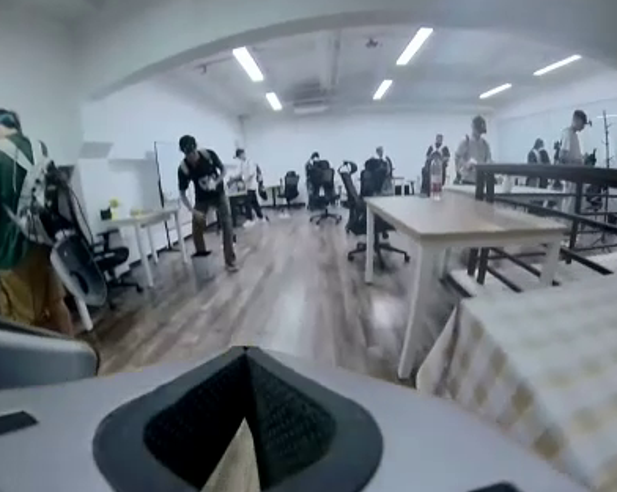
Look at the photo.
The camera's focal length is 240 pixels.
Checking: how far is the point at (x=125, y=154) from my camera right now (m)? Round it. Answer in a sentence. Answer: The estimated depth of the point at (x=125, y=154) from the camera is 2.32 m.
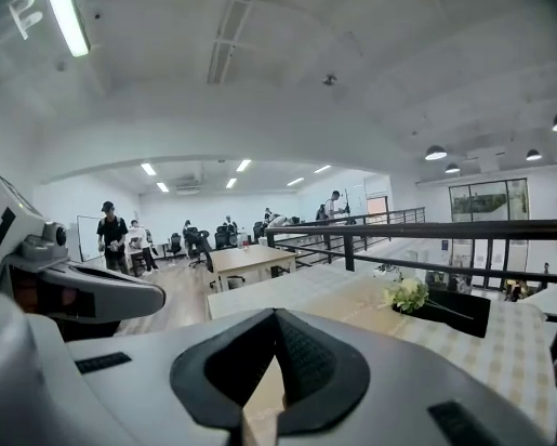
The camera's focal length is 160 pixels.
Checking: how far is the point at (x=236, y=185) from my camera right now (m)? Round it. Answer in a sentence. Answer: The estimated depth of the point at (x=236, y=185) from the camera is 6.05 m.
